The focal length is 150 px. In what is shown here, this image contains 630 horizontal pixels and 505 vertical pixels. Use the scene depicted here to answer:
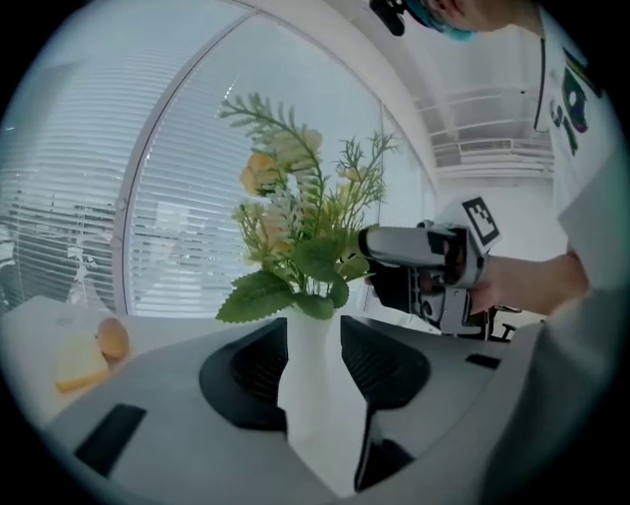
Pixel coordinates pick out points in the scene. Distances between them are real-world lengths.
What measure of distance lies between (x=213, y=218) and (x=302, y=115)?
1.808ft

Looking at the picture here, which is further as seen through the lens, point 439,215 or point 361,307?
point 439,215

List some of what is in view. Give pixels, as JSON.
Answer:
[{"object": "vase", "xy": [316, 396]}]

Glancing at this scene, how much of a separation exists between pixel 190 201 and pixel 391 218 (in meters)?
1.15

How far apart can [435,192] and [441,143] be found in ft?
3.65

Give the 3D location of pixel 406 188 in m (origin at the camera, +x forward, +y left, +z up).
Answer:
(1.203, -0.847, 0.596)

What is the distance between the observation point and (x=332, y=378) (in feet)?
2.29

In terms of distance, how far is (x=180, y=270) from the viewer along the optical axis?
344 millimetres

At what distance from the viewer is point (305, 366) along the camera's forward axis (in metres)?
0.57

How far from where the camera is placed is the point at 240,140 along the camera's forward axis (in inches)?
15.29

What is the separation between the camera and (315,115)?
21.24 inches

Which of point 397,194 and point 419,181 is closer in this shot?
point 397,194

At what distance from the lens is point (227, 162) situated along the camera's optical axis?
0.38m

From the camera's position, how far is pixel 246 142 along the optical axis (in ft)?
1.32

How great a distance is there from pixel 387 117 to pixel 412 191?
0.75m

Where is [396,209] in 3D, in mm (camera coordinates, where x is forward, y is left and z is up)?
(1076, -642, 342)

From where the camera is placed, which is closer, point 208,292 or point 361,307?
point 208,292

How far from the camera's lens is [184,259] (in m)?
0.35
